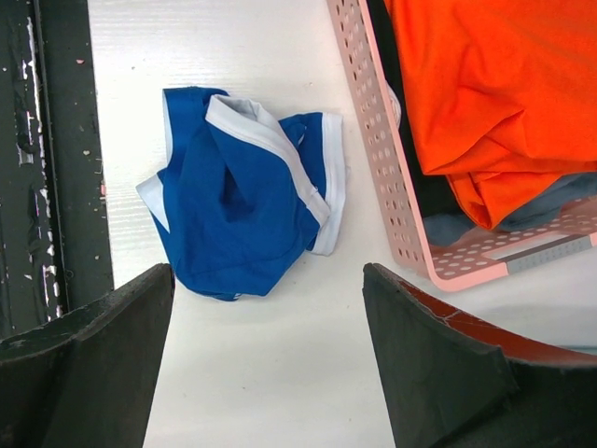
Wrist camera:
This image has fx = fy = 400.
Would turning the camera right swing it away from or toward the pink basket at pixel (489, 256)?
Toward.
Is the orange garment at pixel (535, 77) closer to the right or left edge of the photo?
Right.
